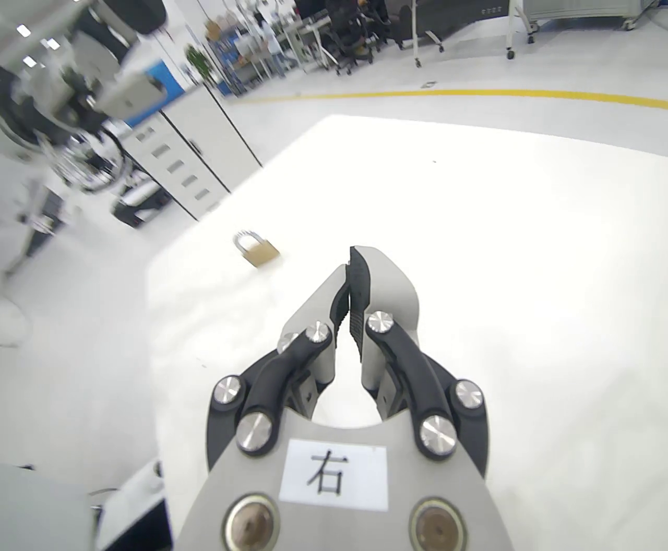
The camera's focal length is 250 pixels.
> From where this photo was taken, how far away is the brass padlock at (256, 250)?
363mm
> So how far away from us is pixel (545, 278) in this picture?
195mm
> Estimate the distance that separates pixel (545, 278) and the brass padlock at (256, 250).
334mm
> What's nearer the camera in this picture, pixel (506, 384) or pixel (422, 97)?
Pixel (506, 384)
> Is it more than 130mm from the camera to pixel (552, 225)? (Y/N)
Y
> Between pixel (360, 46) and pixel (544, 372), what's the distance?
4734mm
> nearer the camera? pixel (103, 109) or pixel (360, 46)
Pixel (103, 109)
